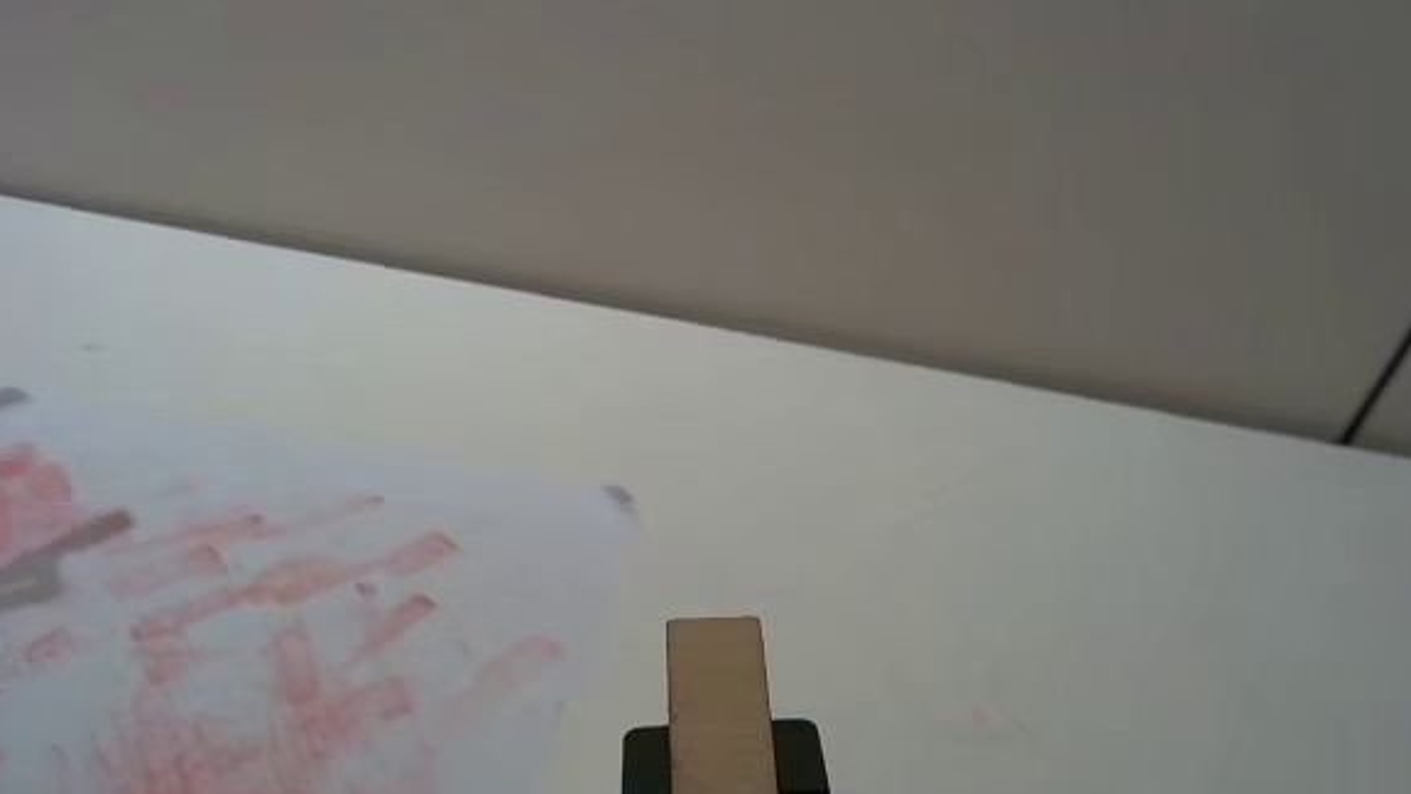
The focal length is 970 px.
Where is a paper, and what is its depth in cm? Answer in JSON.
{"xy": [233, 653], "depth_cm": 28.4}
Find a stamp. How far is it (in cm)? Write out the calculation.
Location: (726, 763)
Edge pixels: (671, 772), (778, 768)
Apparent size = sqrt((778 - 671)^2 + (772 - 768)^2) = 107 px
Real size: about 1.8 cm
Depth = focal length * real size / apparent size = 970 * 1.8 / 107 = 16.3 cm
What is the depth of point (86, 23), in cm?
41.6
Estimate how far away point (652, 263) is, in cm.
41.5
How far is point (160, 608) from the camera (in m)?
0.29
